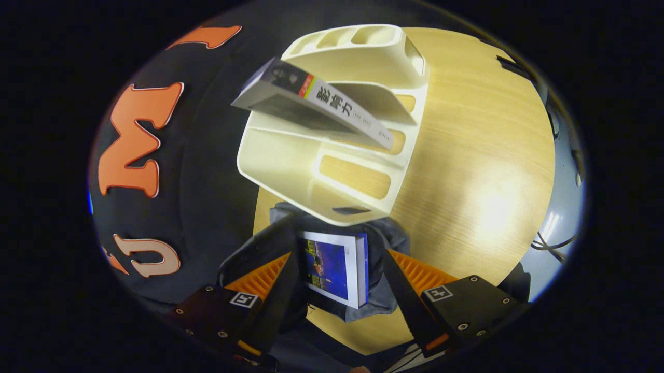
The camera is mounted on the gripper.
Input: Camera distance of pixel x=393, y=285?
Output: 0.11 m
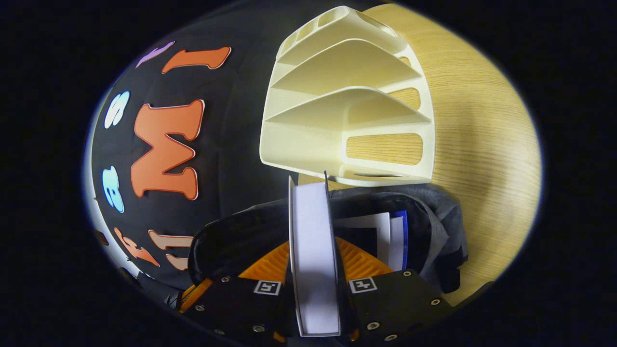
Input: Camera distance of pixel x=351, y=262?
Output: 0.09 m
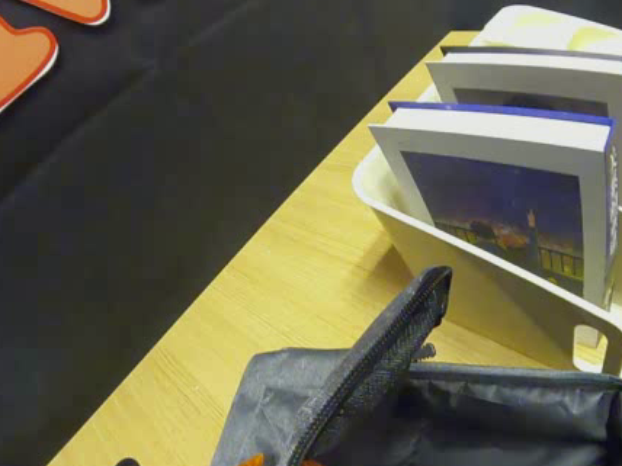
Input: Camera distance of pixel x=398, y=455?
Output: 0.34 m
